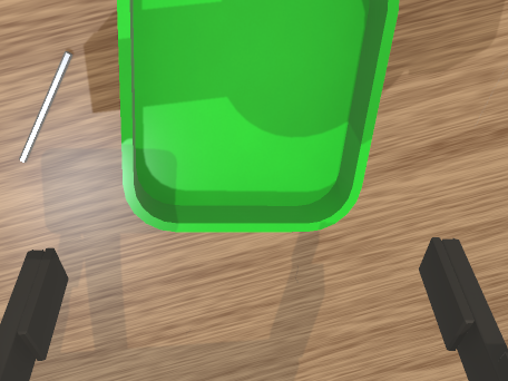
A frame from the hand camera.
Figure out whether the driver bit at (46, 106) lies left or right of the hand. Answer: Left
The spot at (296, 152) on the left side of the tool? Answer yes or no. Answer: No
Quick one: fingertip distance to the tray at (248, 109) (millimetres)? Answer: Approximately 82 millimeters
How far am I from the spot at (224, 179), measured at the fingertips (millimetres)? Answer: Approximately 79 millimeters
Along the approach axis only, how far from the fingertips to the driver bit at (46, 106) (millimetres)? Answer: Approximately 74 millimeters
